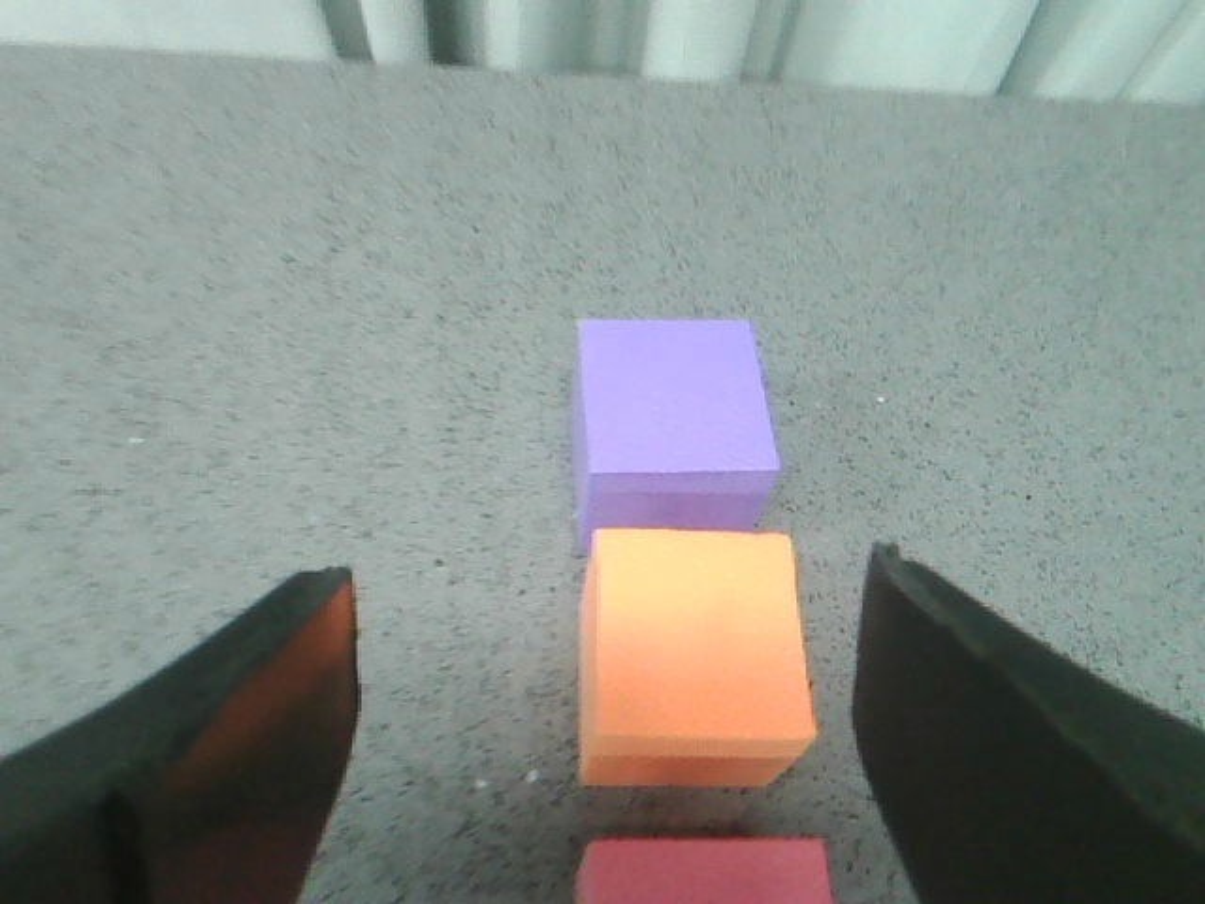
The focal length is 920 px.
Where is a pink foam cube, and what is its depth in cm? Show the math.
Pixel: (626, 871)
Edge pixels: (578, 871), (827, 871)
Size in pixels = 827 - 578 = 249 px
Physical size: about 6.1 cm
Distance = focal length * physical size / size in pixels = 920 * 6.1 / 249 = 22.5 cm
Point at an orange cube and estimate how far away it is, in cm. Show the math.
Pixel: (697, 692)
Edge pixels: (698, 532), (698, 784)
Size in pixels = 784 - 532 = 252 px
Physical size: about 7.2 cm
Distance = focal length * physical size / size in pixels = 920 * 7.2 / 252 = 26.3 cm
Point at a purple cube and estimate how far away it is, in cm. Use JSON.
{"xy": [674, 451], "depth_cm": 29.1}
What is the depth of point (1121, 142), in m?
0.493
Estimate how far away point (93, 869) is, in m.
0.063
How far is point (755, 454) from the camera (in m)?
0.293
